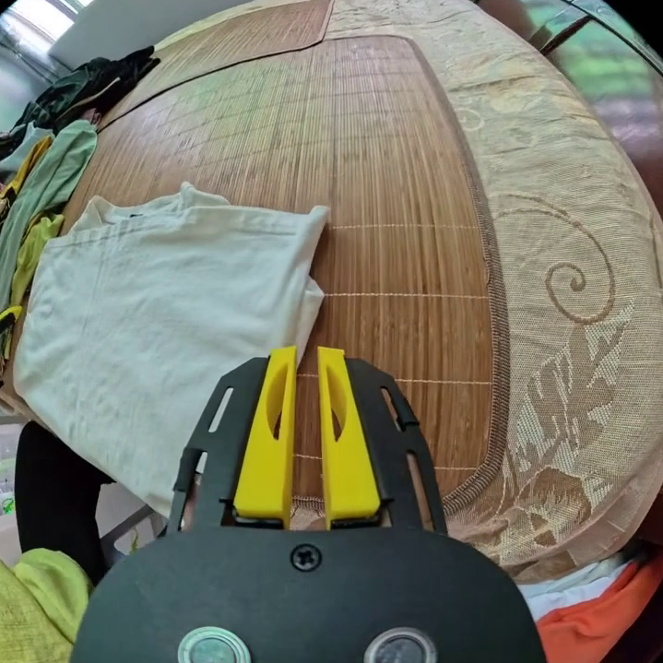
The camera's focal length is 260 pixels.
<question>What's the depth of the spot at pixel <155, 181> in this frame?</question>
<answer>about 29.5 centimeters</answer>
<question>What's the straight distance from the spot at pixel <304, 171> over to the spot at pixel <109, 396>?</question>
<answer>about 34.4 centimeters</answer>
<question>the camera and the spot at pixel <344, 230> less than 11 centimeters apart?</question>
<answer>nope</answer>
